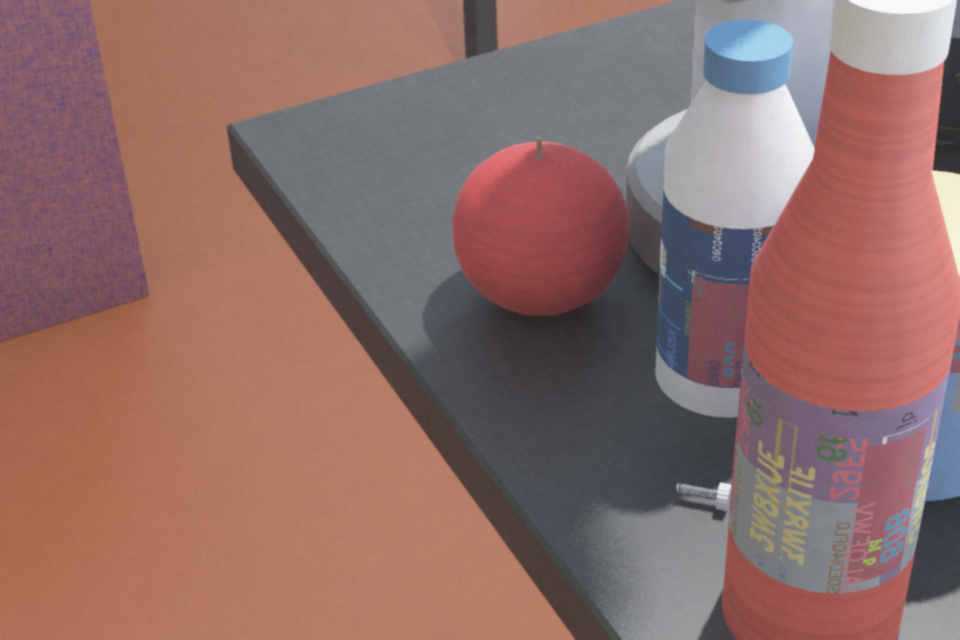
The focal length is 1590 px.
Does the spot at (465, 369) appear deeper in the image than the spot at (14, 330)? Write 1 for yes and 0 for no.
Answer: 0
Guess how far the bottle at pixel (723, 209) is from the lens. (Unit: cm) Reply in plain English.
Answer: Roughly 56.2 cm.
camera to the bolt at pixel (709, 494) distance pls
(Unit: cm) Reply in plain English.
Answer: 57.8 cm, roughly.
Q: distance between the bolt at pixel (709, 494) and the bottle at pixel (723, 209) in cm? Reply in plain English.
Answer: Roughly 10.4 cm in a straight line.
What distance separates the spot at (465, 369) from the spot at (951, 349) in cm? Reply in plain English.
Answer: Around 24.1 cm.
What's the depth of the spot at (486, 343) in this frame in cm? Reply in plain English.
Answer: Somewhere near 66.1 cm.
How far is the spot at (809, 509) away from the spot at (461, 245) in cm? Reply in plain English.
Answer: I get 22.3 cm.
